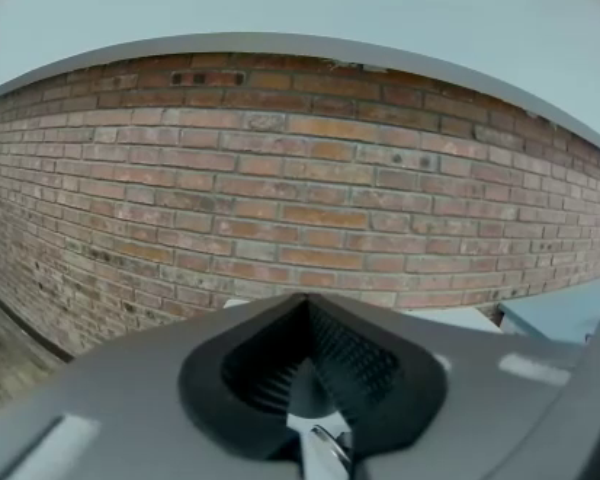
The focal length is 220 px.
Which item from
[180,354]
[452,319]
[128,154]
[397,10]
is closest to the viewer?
[180,354]

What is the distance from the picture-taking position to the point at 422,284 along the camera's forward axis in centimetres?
59.9

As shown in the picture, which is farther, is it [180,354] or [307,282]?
[307,282]

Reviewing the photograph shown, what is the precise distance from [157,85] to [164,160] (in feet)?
0.726

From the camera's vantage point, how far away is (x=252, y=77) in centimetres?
44.4

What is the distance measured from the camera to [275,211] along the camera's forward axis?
1.793 ft

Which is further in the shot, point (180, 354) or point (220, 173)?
point (220, 173)

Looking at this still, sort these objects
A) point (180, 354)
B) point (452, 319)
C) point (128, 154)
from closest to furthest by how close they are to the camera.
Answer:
point (180, 354), point (128, 154), point (452, 319)

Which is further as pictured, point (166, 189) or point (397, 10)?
point (166, 189)

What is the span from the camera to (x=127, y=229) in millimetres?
577

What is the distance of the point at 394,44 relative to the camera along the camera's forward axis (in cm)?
29.5

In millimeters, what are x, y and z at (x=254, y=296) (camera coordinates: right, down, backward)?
(-125, 158, -619)

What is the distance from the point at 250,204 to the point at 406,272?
1.517 feet

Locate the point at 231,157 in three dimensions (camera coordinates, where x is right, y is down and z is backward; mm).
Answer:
(-174, -201, -509)

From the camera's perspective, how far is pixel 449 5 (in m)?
0.244

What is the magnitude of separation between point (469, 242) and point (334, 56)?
0.632 meters

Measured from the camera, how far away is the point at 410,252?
1.869ft

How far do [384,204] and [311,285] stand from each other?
0.950 ft

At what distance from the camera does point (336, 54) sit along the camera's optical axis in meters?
0.363

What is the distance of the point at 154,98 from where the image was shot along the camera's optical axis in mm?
461

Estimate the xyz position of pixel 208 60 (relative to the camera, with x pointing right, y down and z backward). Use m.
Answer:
(-0.251, -0.457, -0.428)

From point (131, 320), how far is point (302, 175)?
77.2 centimetres

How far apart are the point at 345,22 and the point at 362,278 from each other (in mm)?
610
